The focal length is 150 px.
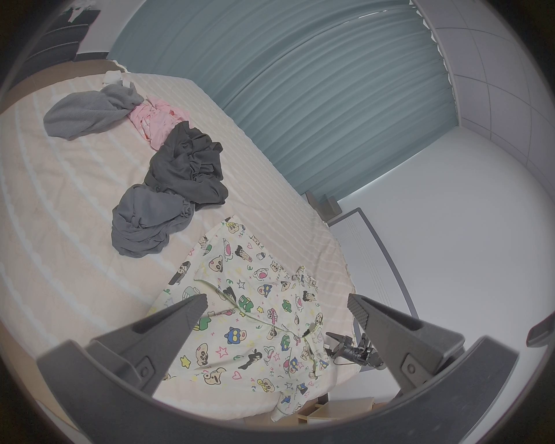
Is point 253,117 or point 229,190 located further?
point 253,117

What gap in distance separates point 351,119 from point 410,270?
1.46 meters

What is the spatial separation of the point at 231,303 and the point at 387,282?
3.821ft

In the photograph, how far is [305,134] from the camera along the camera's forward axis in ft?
4.42

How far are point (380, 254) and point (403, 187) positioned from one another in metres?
0.84

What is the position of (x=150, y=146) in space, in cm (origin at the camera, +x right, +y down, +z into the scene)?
(-36.1, -21.5, 31.8)

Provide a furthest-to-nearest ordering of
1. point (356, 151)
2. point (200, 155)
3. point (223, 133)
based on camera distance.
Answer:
1. point (356, 151)
2. point (223, 133)
3. point (200, 155)

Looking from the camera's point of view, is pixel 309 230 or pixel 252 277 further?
pixel 309 230

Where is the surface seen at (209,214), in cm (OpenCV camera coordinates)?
(-19.5, -2.3, 40.7)

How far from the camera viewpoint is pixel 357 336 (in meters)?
0.81

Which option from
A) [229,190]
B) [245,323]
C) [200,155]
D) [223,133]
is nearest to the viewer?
[245,323]

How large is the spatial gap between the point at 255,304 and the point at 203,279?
0.518ft

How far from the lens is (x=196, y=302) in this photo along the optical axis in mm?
80

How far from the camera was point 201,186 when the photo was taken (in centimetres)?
32.2

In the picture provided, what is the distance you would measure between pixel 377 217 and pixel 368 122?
99.0cm

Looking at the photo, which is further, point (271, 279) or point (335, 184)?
point (335, 184)

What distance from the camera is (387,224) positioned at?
123.5 centimetres

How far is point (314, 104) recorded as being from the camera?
1144 mm

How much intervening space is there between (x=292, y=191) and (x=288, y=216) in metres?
0.45

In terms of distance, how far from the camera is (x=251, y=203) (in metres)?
0.63

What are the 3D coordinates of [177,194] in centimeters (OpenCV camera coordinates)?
(-21.1, -5.9, 28.0)

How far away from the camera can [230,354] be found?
23.7 centimetres

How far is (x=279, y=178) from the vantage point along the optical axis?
3.860 ft
